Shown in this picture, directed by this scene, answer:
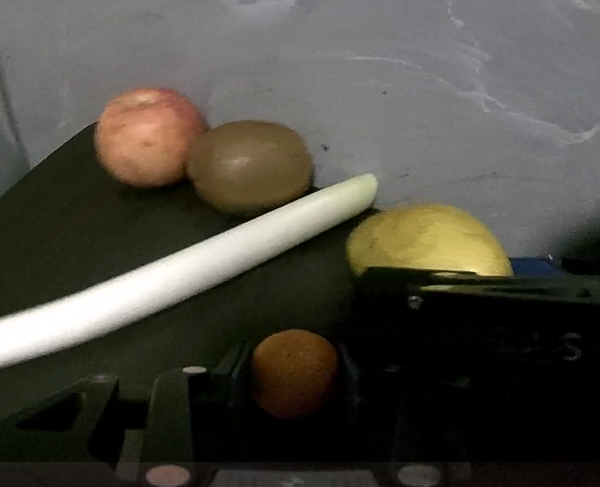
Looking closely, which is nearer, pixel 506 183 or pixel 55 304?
pixel 55 304

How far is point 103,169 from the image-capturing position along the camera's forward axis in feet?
0.886

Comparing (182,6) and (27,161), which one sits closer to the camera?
(182,6)

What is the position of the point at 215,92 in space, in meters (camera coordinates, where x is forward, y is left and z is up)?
(0.250, 0.052, 0.093)

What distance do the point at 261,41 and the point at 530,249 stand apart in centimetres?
18.5

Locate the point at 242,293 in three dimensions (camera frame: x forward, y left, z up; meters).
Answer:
(0.206, 0.028, -0.024)

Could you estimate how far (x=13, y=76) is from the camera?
0.356 m

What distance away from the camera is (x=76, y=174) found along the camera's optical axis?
267mm

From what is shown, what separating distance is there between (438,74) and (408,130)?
36 mm

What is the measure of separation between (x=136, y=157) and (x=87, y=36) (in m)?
0.129

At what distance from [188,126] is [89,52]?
0.132 m

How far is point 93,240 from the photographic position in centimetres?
23.0

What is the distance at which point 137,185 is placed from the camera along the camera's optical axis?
0.812 feet

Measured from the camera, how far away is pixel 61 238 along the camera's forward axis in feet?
0.756

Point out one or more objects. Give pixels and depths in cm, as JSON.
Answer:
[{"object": "brown kiwi", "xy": [251, 165], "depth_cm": 21.2}, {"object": "dark table", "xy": [59, 240], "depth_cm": 23.0}, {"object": "small round brown-orange fruit", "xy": [294, 371], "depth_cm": 13.0}, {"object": "red apple", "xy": [148, 136], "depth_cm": 22.4}, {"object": "grey wall", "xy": [377, 50], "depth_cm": 18.3}, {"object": "white leek stalk", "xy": [151, 287], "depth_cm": 18.5}]

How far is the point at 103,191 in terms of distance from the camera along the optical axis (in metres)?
0.256

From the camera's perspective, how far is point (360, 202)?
227 mm

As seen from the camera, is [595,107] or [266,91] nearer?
[595,107]
